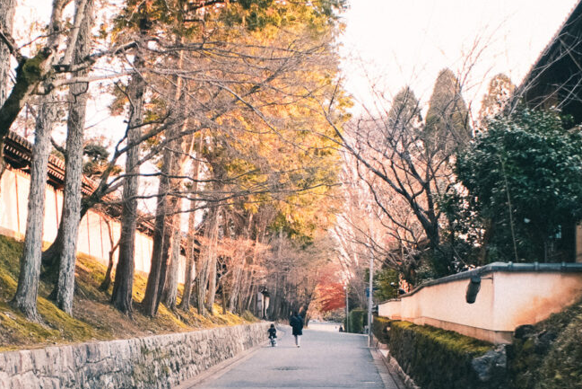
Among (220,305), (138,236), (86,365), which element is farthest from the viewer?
(220,305)

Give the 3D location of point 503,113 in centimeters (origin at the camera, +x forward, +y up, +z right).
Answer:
(2017, 172, 455)

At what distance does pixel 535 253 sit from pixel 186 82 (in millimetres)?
8241

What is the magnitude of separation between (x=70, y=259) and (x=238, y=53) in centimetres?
704

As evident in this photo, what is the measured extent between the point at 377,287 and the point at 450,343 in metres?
45.9

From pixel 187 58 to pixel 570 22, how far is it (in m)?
7.89

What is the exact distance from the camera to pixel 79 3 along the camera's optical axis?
13.0 m

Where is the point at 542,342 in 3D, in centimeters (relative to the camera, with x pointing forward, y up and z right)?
(946, -155, 257)

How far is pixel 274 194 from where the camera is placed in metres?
23.1

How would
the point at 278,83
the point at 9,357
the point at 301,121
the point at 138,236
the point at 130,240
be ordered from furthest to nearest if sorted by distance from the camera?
the point at 138,236, the point at 130,240, the point at 301,121, the point at 278,83, the point at 9,357

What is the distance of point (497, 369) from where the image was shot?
1009cm

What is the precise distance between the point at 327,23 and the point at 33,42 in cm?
1081

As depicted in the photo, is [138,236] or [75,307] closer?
[75,307]

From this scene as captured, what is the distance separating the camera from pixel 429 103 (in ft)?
74.9

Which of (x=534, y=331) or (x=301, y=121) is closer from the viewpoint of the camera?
(x=534, y=331)

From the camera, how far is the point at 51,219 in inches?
1117

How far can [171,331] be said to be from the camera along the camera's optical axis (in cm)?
2522

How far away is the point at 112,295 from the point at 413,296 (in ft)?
32.5

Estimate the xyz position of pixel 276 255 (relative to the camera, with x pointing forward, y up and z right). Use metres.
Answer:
(52.97, -3.69, -0.92)

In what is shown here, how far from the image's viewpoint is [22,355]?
9988 millimetres

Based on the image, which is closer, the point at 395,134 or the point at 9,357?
the point at 9,357

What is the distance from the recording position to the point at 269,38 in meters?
18.3

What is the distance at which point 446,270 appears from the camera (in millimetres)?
21927
